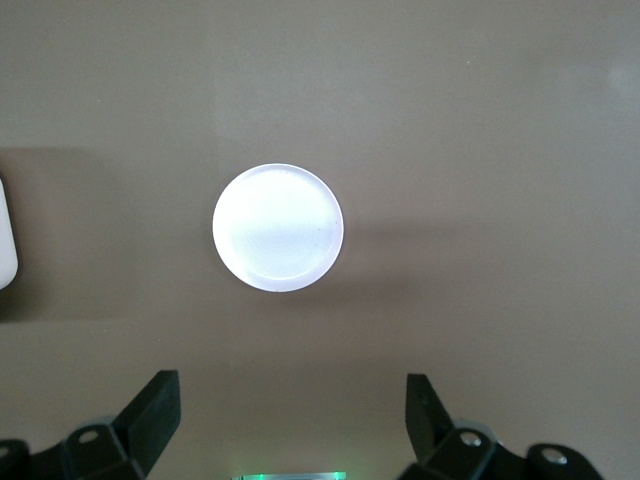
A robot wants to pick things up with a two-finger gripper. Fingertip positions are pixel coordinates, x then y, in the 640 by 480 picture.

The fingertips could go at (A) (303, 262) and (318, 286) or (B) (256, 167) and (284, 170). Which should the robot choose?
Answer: A

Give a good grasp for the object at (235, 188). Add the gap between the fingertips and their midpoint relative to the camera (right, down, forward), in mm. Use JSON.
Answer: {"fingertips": [[318, 250], [339, 262]], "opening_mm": 38, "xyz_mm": [10, 22, 573]}

